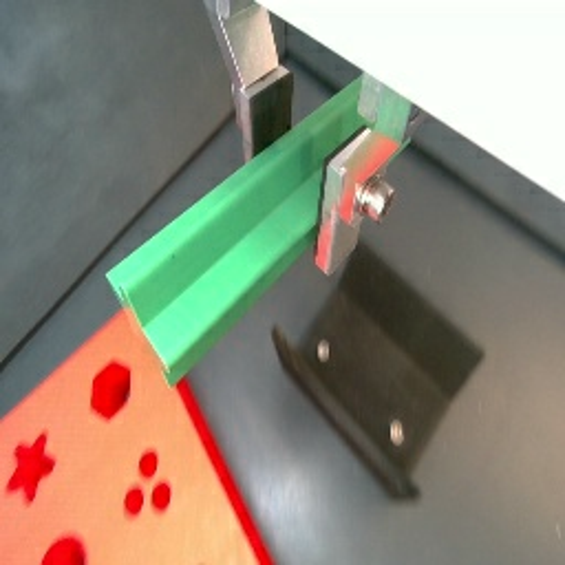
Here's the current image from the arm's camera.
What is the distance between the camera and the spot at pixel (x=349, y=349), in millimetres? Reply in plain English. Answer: 301 mm from the camera.
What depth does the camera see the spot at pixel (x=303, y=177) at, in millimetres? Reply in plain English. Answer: Close to 140 mm.
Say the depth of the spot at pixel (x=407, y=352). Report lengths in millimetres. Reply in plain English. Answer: Roughly 292 mm.
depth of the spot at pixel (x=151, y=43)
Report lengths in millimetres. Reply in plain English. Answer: The spot at pixel (x=151, y=43) sits about 361 mm away.
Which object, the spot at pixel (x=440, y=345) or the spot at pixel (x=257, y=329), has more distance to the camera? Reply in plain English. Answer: The spot at pixel (x=257, y=329) is further.
